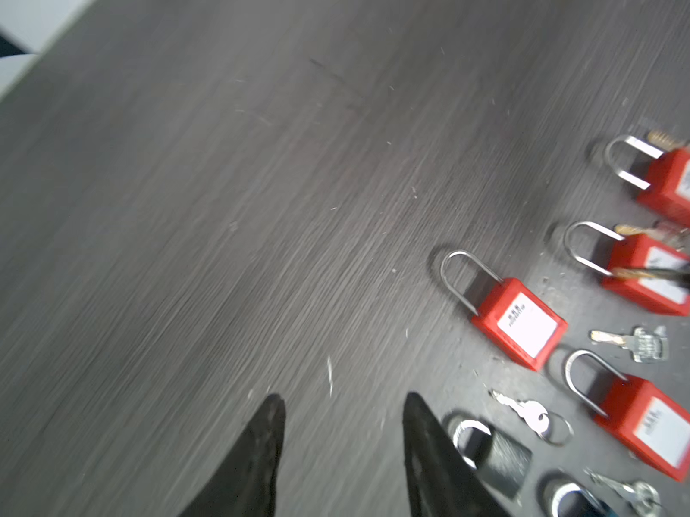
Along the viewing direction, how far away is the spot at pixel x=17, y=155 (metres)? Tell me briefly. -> It's about 0.223 m away.
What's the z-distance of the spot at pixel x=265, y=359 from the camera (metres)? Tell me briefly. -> I'd say 0.209 m.
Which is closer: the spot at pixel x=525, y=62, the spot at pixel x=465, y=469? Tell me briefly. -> The spot at pixel x=465, y=469, it seems.
